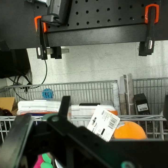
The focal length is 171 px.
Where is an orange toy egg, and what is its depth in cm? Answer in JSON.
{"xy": [131, 130], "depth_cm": 44.7}
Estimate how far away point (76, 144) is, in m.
0.085
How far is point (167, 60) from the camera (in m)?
1.103
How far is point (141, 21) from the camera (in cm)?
39.0
